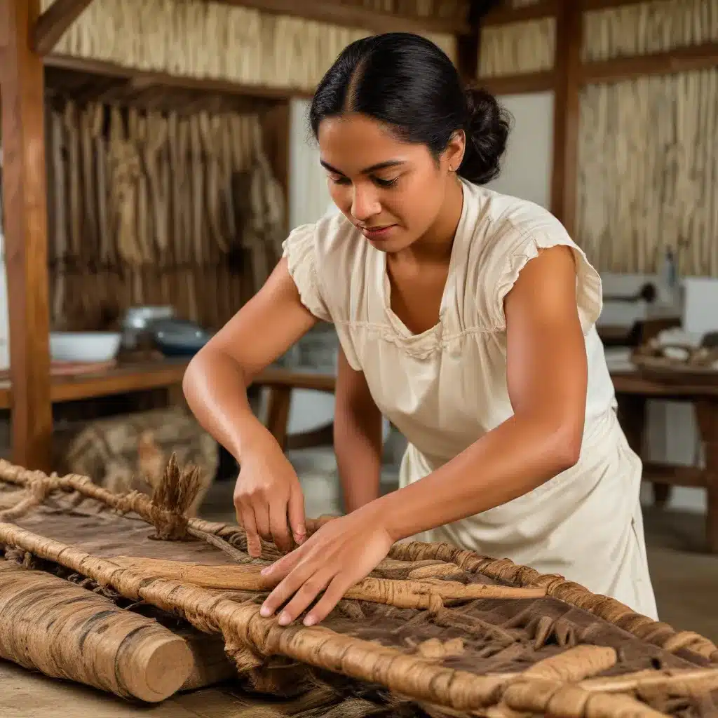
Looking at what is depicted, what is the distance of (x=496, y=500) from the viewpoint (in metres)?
1.29

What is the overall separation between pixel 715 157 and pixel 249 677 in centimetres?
418

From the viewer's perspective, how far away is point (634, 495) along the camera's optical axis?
1781 mm

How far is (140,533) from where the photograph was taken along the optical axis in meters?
1.58

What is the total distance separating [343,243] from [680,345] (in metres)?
3.09

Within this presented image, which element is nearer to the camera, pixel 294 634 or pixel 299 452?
pixel 294 634

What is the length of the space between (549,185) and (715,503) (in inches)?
72.1

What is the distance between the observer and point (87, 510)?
173 centimetres

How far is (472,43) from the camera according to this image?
17.8 ft

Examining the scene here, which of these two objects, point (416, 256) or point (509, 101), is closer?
point (416, 256)

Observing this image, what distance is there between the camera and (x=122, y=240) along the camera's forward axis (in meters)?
4.95

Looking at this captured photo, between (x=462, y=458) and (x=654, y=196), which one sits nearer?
(x=462, y=458)

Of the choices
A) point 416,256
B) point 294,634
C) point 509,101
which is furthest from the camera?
point 509,101

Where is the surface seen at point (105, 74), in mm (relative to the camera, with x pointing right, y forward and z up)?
(-1099, 4590, 1233)

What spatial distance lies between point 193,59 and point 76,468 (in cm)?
185

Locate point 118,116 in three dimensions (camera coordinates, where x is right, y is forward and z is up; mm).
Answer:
(-1118, 4926, 1127)

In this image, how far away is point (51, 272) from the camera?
4836mm

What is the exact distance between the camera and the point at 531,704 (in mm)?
944

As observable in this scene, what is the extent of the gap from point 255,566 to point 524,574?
345mm

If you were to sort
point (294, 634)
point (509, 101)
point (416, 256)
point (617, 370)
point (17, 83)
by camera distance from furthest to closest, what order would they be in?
point (509, 101) → point (617, 370) → point (17, 83) → point (416, 256) → point (294, 634)

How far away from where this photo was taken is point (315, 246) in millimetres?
1727

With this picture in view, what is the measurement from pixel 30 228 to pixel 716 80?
3.08 metres

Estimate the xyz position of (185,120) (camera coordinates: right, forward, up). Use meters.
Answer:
(-0.85, 5.21, 1.18)
